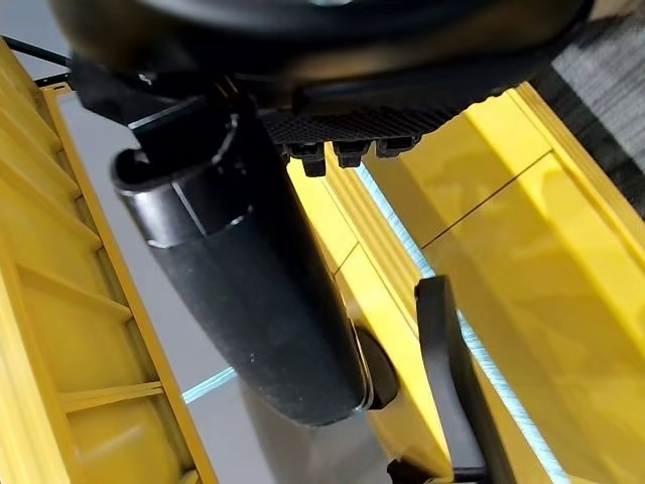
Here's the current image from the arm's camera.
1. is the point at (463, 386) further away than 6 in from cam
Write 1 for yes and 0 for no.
0
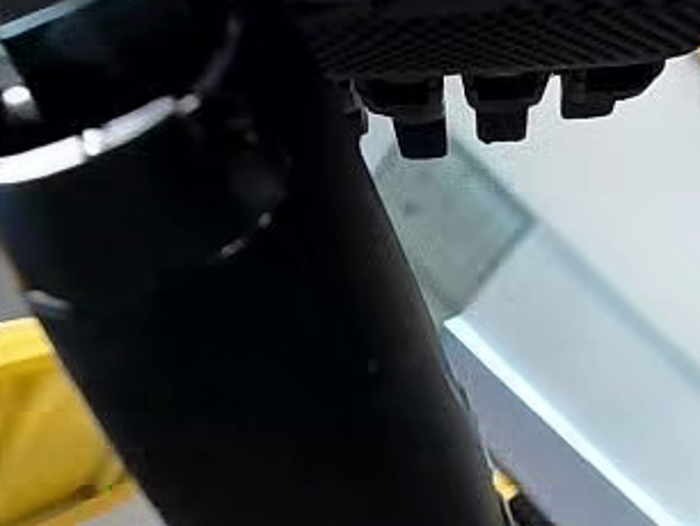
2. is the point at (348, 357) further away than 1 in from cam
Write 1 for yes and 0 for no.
1
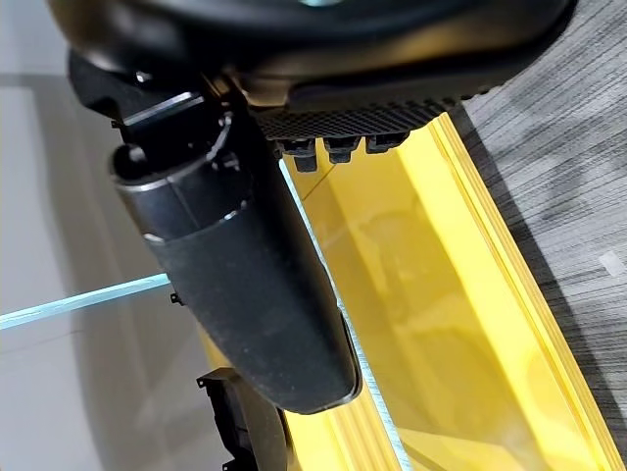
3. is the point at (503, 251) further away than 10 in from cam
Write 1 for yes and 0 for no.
1
